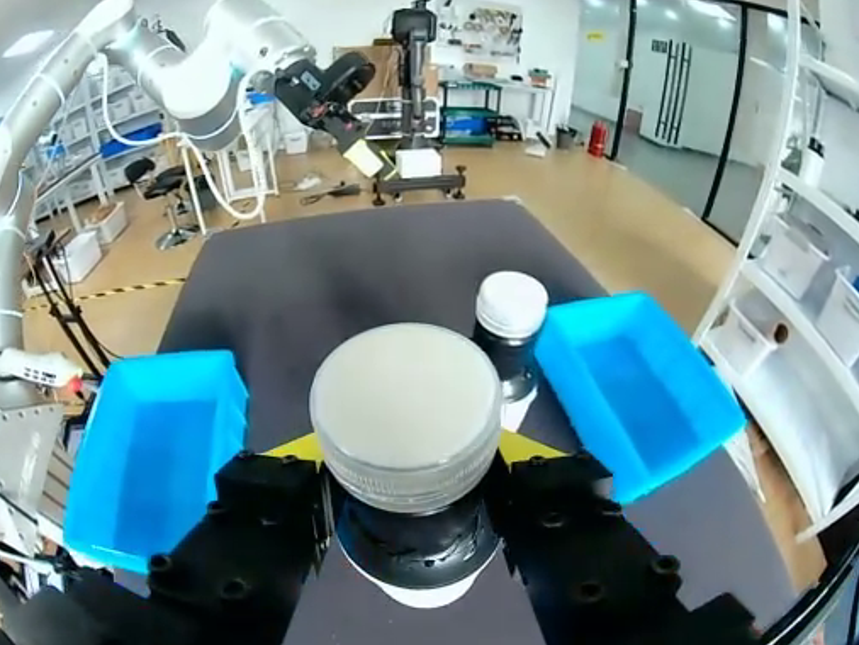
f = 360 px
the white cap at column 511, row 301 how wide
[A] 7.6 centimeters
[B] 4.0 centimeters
[B]
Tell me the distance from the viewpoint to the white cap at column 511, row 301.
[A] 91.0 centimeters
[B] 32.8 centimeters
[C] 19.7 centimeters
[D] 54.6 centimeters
[C]
